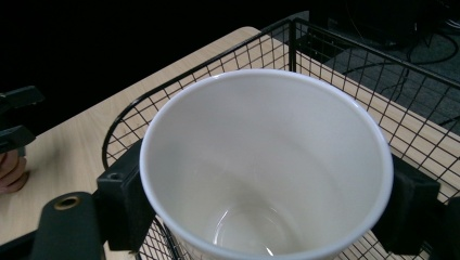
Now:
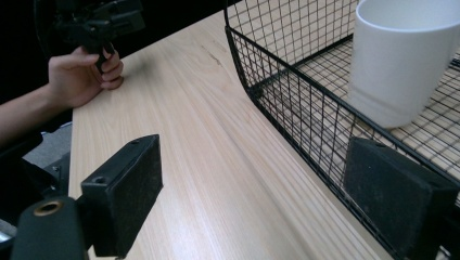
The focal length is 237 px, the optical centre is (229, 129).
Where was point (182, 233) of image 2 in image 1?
out of view
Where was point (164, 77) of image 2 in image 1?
[76, 177]
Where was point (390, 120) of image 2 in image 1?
out of view
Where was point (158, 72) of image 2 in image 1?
[71, 166]
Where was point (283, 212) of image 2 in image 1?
out of view
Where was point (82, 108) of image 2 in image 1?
out of view
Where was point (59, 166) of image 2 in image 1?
out of view
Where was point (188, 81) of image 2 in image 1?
hidden
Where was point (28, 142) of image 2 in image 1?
out of view
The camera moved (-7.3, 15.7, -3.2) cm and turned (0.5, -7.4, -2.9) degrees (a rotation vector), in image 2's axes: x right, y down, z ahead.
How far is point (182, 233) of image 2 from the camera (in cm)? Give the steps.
Match in image 1: out of view, so can't triangulate
Depth by eye ≈ 22.0 cm
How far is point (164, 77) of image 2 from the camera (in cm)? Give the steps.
Match in image 1: (76, 177)
Lens distortion: small
Corrected for the turn = (76, 177) rotated by (-0.5, 7.4, 2.9) degrees = (114, 169)
Disparity in y = 169 − 77 = 92 px
Pixels from centre = 169 − 129 = 40 px
Depth = (focal length × move down − pixels from centre × move ahead) / disparity = (237 × 15.7 − 40 × (-3.2)) / 92 = (3720.9 − (-128)) / 92 = 3848.9 / 92 = 41.8 cm
